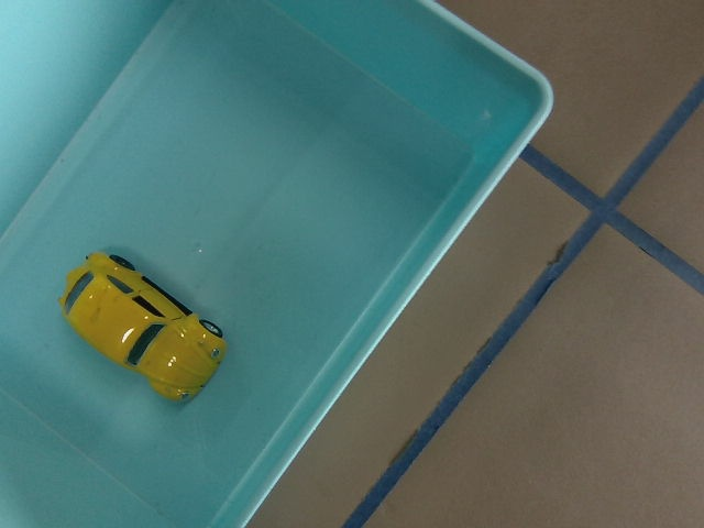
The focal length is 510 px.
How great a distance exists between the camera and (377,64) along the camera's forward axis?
304 mm

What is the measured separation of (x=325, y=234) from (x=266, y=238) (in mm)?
38

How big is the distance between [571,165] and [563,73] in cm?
5.9

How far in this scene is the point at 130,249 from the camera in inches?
13.00

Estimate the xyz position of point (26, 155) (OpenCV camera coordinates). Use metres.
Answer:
(-0.204, -0.067, 0.317)

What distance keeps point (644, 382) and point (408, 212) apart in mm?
178

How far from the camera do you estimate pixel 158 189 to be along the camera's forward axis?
330mm

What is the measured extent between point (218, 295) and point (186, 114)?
0.391 feet

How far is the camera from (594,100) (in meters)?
0.320

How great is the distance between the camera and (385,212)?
321mm

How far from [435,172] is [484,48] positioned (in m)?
0.105

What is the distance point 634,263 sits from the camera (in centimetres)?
31.5

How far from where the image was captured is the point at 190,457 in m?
0.322

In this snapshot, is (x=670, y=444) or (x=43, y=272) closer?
(x=670, y=444)

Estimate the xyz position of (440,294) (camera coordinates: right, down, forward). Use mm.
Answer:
(55, 20, 320)

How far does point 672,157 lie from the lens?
0.317 metres

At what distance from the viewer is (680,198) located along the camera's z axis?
12.42 inches

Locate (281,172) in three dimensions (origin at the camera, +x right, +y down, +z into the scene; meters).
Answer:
(-0.046, -0.058, 0.326)

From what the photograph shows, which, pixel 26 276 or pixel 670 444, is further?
pixel 26 276

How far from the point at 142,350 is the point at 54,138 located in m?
0.152
